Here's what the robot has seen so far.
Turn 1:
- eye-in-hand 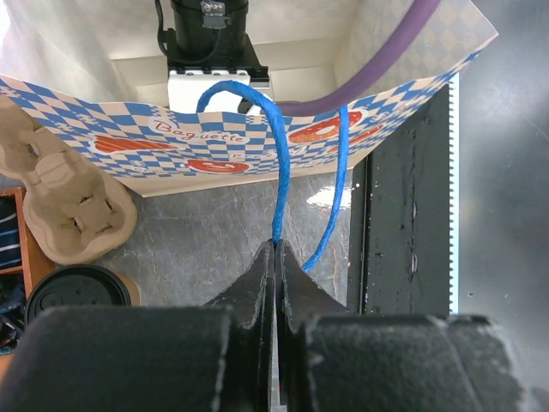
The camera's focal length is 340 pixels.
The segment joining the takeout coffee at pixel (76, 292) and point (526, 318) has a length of 54.7 cm.
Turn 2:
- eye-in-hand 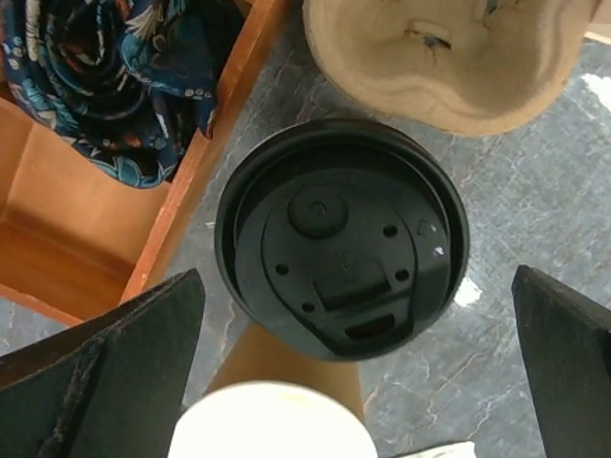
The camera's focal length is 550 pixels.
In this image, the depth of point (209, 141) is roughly 22.7 cm.
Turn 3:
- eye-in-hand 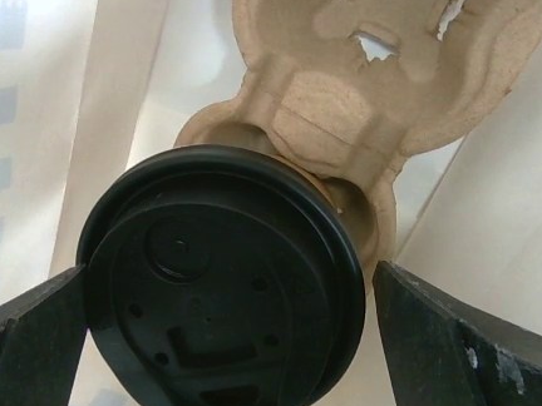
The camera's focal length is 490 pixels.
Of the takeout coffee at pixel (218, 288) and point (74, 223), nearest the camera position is the takeout coffee at pixel (218, 288).
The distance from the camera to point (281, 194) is 12.8 cm.
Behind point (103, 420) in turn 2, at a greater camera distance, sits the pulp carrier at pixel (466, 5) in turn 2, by 13.2 cm.
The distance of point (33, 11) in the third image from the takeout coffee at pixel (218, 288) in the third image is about 8.7 cm.
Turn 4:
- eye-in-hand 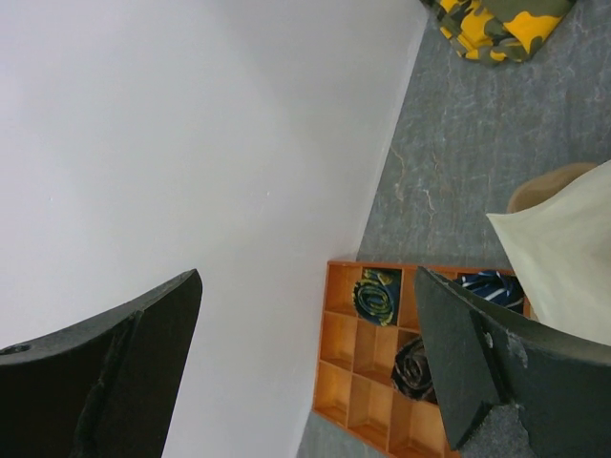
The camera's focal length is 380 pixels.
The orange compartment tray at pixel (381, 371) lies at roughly 58.1 cm from the camera.
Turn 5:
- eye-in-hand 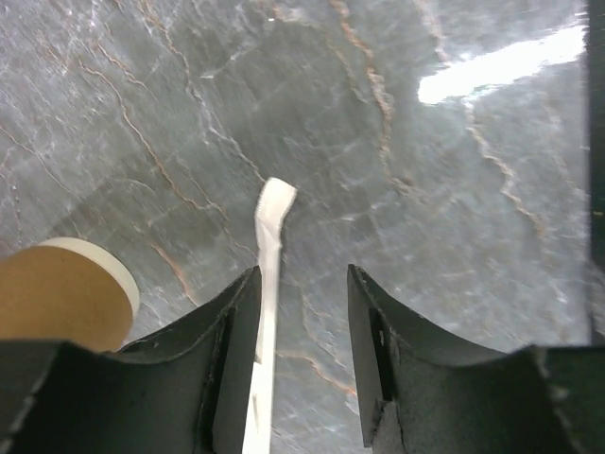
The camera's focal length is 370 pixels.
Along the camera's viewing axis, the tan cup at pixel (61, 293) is 15.2 cm out.
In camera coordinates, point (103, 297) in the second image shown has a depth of 28.7 cm.
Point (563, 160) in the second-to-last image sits 42.6 cm from the camera.
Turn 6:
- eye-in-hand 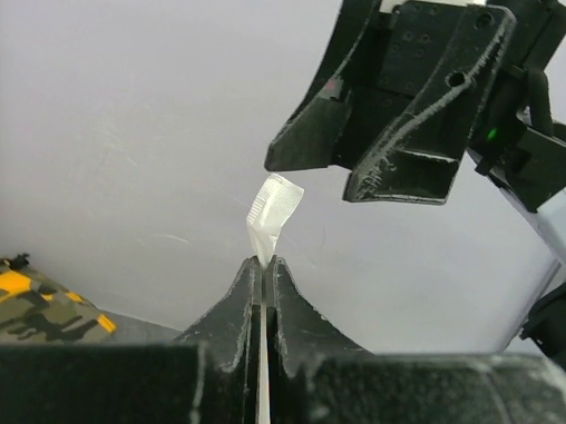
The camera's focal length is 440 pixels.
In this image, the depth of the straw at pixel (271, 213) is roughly 13.5 cm.
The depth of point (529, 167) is 31.2 cm.
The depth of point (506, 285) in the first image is 45.7 cm.
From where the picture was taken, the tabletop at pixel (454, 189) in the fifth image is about 14.5 cm away.
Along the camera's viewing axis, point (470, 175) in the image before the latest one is 14.1 cm out.
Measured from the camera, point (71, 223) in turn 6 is 79.1 cm away.
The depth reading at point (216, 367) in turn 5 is 7.3 cm.
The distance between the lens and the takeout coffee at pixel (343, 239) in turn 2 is 17.6 cm.
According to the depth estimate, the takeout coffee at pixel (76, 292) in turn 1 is 30.4 cm from the camera.
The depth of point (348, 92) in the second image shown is 21.2 cm.
